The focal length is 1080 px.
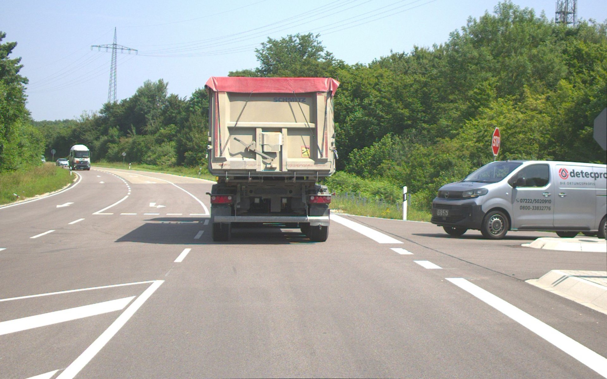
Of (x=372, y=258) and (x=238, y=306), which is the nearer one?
(x=238, y=306)

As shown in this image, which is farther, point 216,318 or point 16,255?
point 16,255

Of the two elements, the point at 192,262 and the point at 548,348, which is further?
the point at 192,262

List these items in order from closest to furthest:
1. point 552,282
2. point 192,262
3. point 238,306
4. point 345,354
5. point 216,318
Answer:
point 345,354 < point 216,318 < point 238,306 < point 552,282 < point 192,262

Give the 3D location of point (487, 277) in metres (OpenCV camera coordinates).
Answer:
(2.63, 1.28, 15.29)

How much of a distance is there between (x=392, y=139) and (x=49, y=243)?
45.4 metres

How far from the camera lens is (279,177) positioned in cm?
2160

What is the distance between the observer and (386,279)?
15.1 metres

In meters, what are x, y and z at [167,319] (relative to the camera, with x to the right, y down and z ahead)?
(-1.36, 1.35, 10.96)

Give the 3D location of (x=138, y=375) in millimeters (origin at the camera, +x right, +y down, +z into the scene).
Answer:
(-1202, 1390, 7997)

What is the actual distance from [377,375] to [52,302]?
17.6 ft

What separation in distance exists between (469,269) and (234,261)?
3.83 m

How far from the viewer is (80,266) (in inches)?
661

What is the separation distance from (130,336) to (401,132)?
204 ft

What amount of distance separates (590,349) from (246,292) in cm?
509

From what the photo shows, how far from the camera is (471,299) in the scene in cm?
1267

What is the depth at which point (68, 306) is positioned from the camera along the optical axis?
12.0 meters

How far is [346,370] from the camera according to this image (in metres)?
8.28

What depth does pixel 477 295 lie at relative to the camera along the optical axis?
12945 mm

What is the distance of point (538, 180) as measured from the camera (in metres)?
25.3

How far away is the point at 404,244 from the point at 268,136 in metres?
3.66

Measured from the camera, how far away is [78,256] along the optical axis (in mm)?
18622

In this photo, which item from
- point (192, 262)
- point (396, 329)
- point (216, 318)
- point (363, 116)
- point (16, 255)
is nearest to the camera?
point (396, 329)
